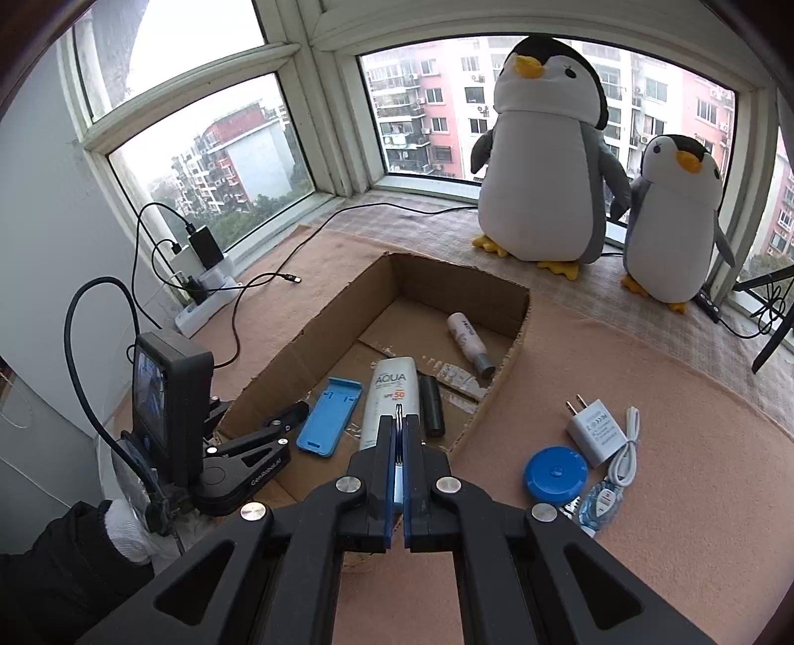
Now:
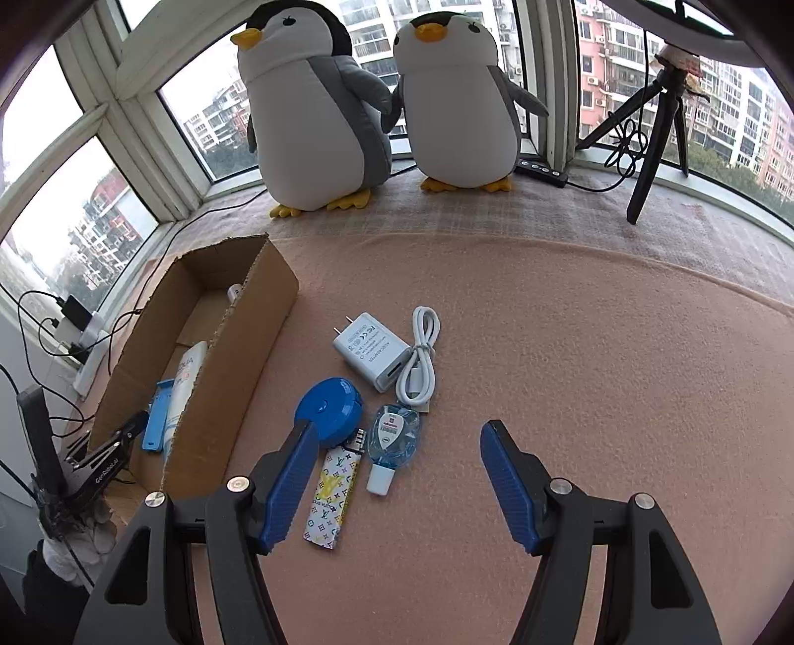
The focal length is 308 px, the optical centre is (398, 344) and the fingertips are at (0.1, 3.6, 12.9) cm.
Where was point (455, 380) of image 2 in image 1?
[641, 472]
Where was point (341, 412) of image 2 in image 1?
[577, 483]
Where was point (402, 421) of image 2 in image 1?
[614, 498]
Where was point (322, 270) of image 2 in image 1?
[542, 333]
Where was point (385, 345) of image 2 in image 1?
[614, 434]
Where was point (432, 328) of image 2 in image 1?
[637, 427]
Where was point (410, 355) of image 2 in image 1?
[624, 446]
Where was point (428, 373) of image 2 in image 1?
[633, 464]
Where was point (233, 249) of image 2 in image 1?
[476, 281]
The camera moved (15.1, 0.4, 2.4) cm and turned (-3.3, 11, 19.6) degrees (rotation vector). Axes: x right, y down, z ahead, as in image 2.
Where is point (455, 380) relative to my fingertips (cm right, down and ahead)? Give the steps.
Same point in image 1: (641, 472)
Lens distortion: too large to triangulate
Estimated depth ≈ 20.0 cm
Right of the camera = (x − centre x) × depth ÷ focal length = (455 − 398) × 20.0 ÷ 308 = 3.7 cm
Down from the camera = (y − centre y) × depth ÷ focal length = (380 − 344) × 20.0 ÷ 308 = 2.3 cm
Offset = (right, down, depth) − fingertips = (3.7, 2.3, 20.0) − (0.1, 3.6, 12.9) = (3.6, -1.3, 7.1) cm
Would closing now pinch that exact spot? no
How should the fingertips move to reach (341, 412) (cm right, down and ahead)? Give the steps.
Same point in image 1: (577, 483)
Lens distortion: too large to triangulate
Estimated depth ≈ 18.2 cm
Right of the camera ≈ -3.5 cm
Down from the camera ≈ 4.1 cm
Offset = (right, down, depth) − fingertips = (-3.5, 4.1, 18.2) − (0.1, 3.6, 12.9) = (-3.6, 0.5, 5.3) cm
Would closing now pinch that exact spot? no
